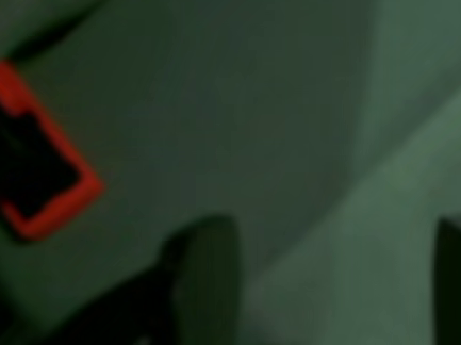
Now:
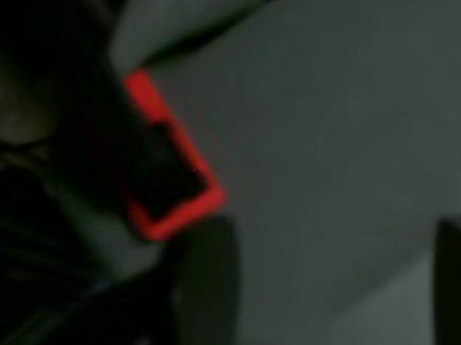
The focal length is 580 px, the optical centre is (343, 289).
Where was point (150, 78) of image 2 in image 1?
[15, 70]
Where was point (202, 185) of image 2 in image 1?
[76, 176]
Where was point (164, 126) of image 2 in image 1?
[31, 118]
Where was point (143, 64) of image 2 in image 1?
[8, 57]
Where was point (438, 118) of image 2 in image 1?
[315, 85]
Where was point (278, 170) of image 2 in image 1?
[155, 154]
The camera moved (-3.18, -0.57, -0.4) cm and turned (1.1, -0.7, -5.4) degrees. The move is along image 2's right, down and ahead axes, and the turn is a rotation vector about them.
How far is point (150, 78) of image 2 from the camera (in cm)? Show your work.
Match in image 1: (15, 70)
Lens distortion: small
With the camera's turn undone = (15, 70) rotated by (-1.1, 0.7, 5.4) degrees = (48, 55)
Disparity in x = 48 - 150 = -102 px
Pixels from centre = 48 - 343 = -295 px
Depth = (focal length * move right - pixels from centre * move ahead) / disparity = (580 * (-3.18) - (-295) * (-0.4)) / (-102) = (-1844.4 - 118) / (-102) = -1962.4 / (-102) = 19.2 cm
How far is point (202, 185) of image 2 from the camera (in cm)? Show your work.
Match in image 1: (76, 176)
Lens distortion: small
With the camera's turn undone = (76, 176) rotated by (-1.1, 0.7, 5.4) degrees = (97, 164)
Disparity in x = 97 - 202 = -105 px
Pixels from centre = 97 - 343 = -246 px
Depth = (focal length * move right - pixels from centre * move ahead) / disparity = (580 * (-3.18) - (-246) * (-0.4)) / (-105) = (-1844.4 - 98.4) / (-105) = -1942.8 / (-105) = 18.5 cm
